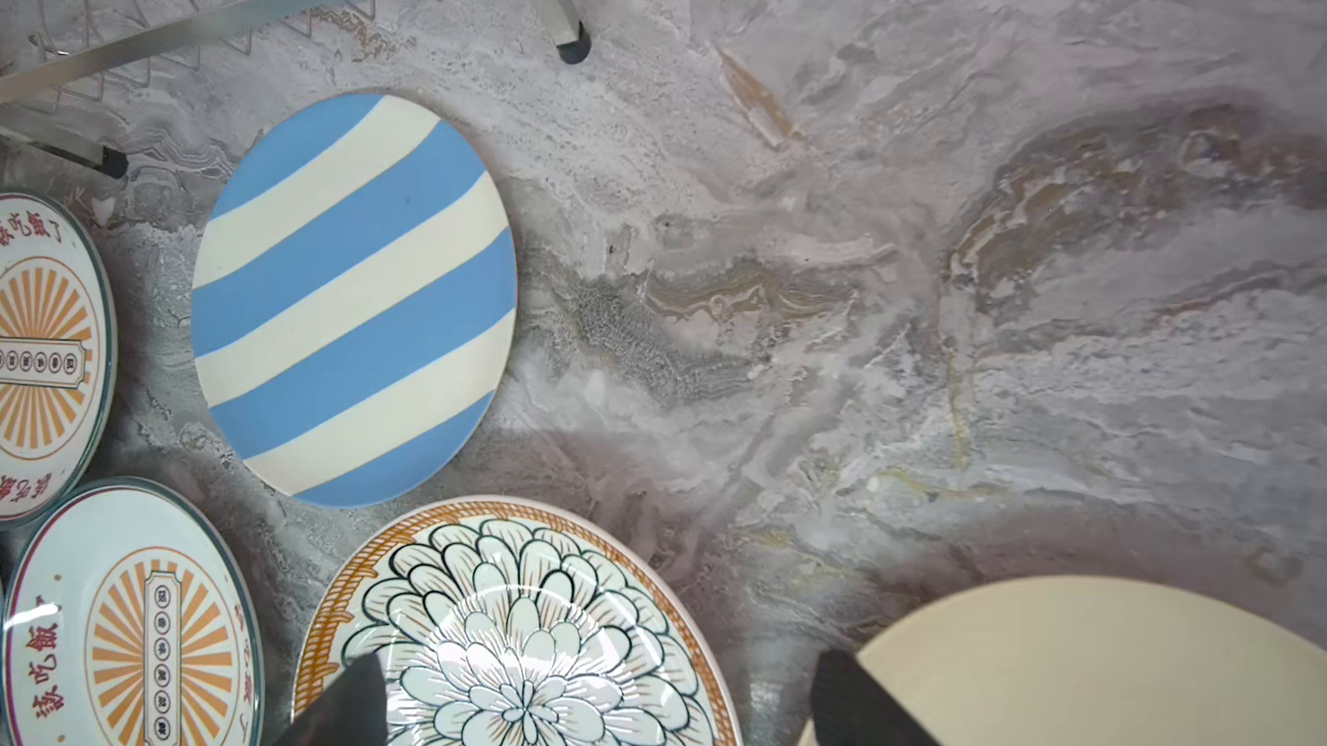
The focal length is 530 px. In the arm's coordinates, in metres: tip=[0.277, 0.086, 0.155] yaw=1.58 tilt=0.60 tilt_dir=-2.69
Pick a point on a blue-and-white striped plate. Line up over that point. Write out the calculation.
Blue-and-white striped plate: pixel (354, 268)
Spot straight below the gripper: (684, 524)
Offset right in the image ≈ -0.177 m
Offset up in the image ≈ 0.121 m
Image right, in the arm's axes = (cos(yaw), sin(yaw)) = (cos(1.58), sin(1.58)) = (-0.009, 1.000)
Image up, in the arm's axes = (-sin(yaw), cos(yaw)) = (-1.000, -0.009)
Move = offset right · image right + offset up · image up = -0.177 · (-0.009, 1.000) + 0.121 · (-1.000, -0.009) = (-0.119, -0.178) m
New position = tip + move = (0.277, 0.086) + (-0.119, -0.178) = (0.158, -0.092) m
Distance to move = √((-0.119)² + (-0.178)²) = 0.214 m
Lined up to begin with (within 0.02 m)? 0.214 ≥ 0.02, so no
